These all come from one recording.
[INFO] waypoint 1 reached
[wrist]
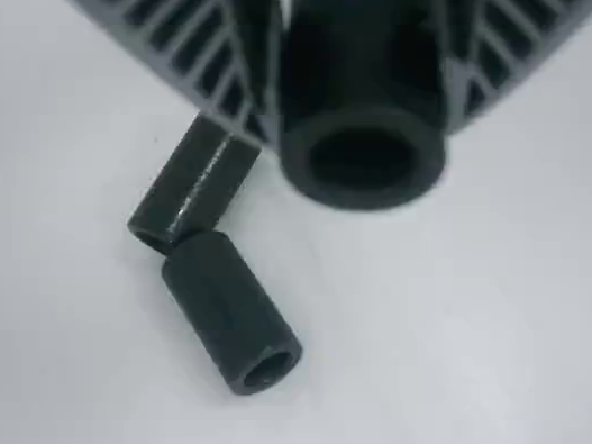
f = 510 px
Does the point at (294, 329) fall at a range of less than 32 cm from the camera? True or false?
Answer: true
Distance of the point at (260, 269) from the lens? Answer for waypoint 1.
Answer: roughly 23.8 cm
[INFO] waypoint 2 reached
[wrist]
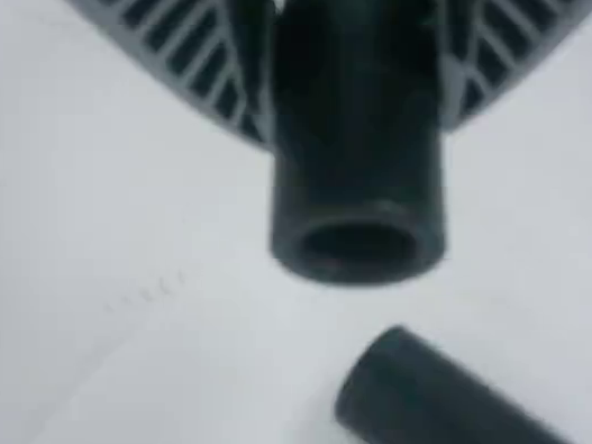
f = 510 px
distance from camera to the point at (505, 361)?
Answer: roughly 20.2 cm
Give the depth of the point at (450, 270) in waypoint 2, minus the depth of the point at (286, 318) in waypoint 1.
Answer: -5.3 cm
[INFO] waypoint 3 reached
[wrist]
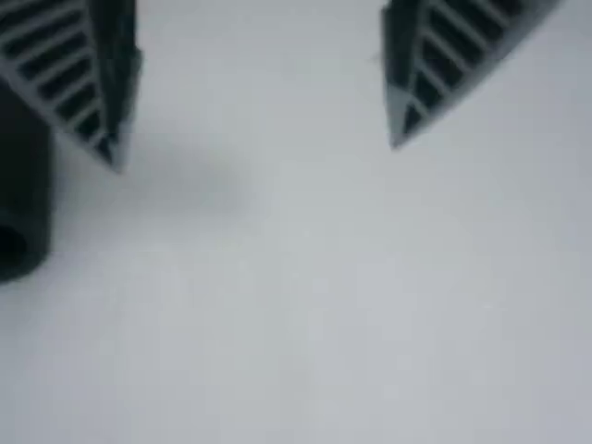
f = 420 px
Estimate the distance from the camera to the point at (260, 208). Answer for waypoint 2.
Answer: roughly 18.5 cm
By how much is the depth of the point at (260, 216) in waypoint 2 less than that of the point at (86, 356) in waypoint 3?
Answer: 3.0 cm
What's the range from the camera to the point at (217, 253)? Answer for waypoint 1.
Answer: roughly 20.6 cm
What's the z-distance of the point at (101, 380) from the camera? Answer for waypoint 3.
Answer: roughly 21.6 cm
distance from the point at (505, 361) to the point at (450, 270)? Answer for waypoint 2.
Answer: roughly 4.8 cm
